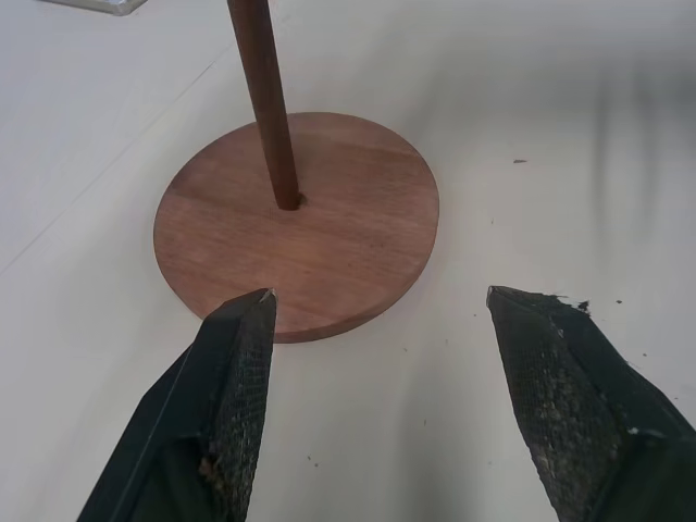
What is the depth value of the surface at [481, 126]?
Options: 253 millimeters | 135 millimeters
253 millimeters
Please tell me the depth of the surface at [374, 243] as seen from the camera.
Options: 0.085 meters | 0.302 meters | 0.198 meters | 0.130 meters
0.198 meters
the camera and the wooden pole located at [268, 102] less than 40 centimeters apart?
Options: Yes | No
Yes
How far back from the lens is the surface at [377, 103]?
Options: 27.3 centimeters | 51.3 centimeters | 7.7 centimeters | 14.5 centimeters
27.3 centimeters
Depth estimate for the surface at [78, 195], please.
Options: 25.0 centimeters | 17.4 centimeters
25.0 centimeters
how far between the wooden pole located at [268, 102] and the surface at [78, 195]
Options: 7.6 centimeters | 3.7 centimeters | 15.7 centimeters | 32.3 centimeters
15.7 centimeters
